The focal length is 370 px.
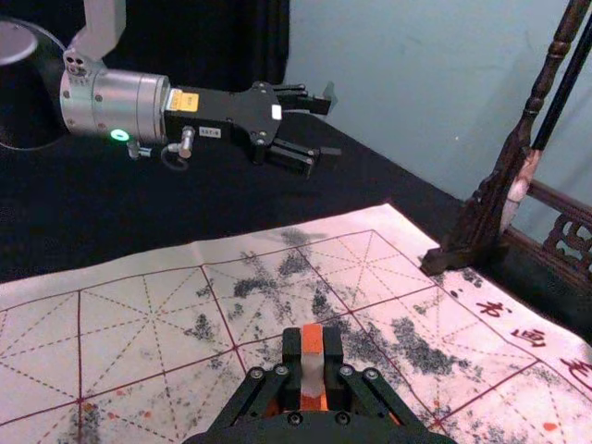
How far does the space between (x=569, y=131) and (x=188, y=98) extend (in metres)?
0.375

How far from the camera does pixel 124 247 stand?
347mm

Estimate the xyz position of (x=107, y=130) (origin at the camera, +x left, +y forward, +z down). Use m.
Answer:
(0.150, 0.292, -0.074)

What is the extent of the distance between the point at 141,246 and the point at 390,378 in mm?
252

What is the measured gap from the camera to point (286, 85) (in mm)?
345

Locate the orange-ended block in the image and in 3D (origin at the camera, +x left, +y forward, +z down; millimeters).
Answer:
(314, 375), at (-8, 143, 60)

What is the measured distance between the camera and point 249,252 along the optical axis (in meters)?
0.359

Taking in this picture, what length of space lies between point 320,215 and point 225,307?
17.9cm

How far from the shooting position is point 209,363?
0.248m

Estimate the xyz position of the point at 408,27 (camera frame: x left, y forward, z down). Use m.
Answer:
(-0.167, 0.528, -0.285)

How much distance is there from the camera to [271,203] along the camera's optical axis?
446 millimetres

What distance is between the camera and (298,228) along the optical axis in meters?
0.401

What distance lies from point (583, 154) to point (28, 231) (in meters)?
0.555

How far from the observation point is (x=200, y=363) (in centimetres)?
24.7

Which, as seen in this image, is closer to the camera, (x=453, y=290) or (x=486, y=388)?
(x=486, y=388)

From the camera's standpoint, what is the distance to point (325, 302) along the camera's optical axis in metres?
0.305

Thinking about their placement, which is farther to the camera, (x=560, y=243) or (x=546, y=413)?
(x=560, y=243)

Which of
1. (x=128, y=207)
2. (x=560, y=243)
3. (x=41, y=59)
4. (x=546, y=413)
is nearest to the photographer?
(x=546, y=413)
